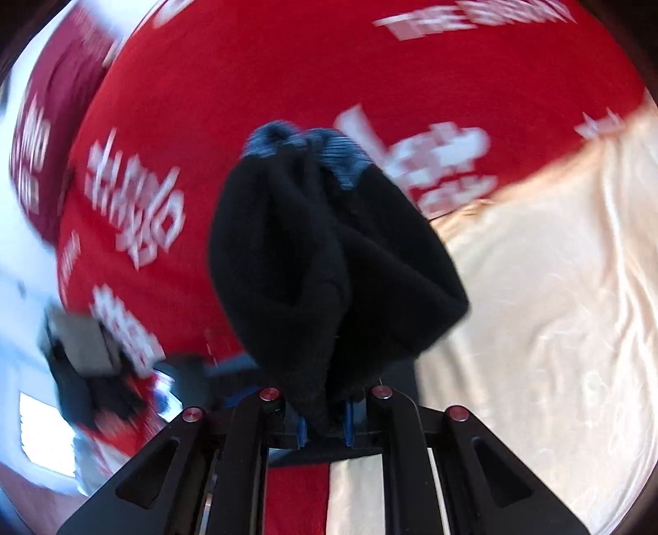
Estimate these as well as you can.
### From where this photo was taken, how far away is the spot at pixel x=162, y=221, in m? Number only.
0.331

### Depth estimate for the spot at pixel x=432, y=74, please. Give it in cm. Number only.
17.1

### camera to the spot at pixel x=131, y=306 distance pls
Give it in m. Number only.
0.487

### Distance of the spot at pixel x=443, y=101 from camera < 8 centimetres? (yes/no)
no

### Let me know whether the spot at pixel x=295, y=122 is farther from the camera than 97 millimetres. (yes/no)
yes

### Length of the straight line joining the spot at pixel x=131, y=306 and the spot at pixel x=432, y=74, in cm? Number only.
71.0

